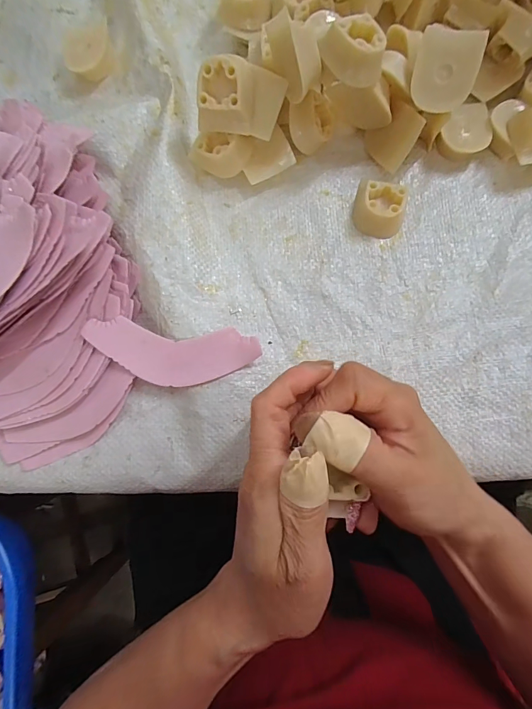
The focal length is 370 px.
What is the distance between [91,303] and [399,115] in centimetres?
25.7

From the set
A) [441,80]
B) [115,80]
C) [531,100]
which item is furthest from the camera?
[115,80]

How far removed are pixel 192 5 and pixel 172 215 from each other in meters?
0.203

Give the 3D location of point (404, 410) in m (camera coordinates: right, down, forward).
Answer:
(0.065, 0.026, 0.173)

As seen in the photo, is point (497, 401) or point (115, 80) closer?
point (497, 401)

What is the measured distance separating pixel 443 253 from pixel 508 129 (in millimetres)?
103

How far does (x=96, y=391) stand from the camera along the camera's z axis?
0.249 metres

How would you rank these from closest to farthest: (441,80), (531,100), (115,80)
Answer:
(441,80) < (531,100) < (115,80)

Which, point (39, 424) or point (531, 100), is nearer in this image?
point (39, 424)

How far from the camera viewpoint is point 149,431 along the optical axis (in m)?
0.259

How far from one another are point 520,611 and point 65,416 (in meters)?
0.292

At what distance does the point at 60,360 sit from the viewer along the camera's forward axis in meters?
0.247

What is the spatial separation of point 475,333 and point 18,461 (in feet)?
1.094

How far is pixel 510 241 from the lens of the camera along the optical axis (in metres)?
0.276

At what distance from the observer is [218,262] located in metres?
0.278

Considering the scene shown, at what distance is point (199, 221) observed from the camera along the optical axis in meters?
0.278

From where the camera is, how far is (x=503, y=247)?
0.276 meters

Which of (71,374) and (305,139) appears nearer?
(71,374)

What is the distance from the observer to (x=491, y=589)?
0.648ft

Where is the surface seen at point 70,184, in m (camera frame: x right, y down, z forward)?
(-0.137, -0.119, 0.258)

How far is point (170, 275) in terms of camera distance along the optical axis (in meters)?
0.261

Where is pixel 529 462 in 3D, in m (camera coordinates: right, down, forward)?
(0.183, 0.075, 0.256)

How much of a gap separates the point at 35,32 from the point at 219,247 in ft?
0.848
